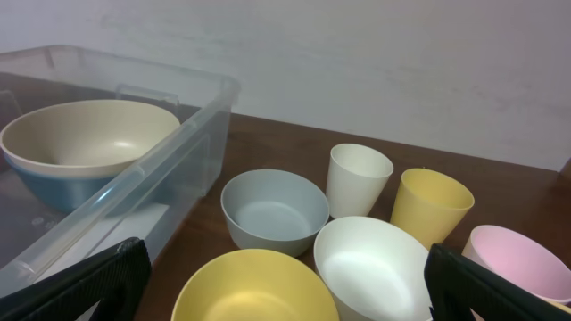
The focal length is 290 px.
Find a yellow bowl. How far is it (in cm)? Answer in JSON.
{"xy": [254, 285], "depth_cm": 26.2}
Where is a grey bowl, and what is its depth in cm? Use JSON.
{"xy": [274, 203], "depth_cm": 38.0}
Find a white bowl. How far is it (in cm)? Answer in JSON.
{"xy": [371, 257], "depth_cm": 31.9}
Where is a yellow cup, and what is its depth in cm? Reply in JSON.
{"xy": [433, 206], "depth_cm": 29.1}
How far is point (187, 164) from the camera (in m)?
0.286
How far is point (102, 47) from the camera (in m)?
0.581
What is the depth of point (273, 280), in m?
0.260
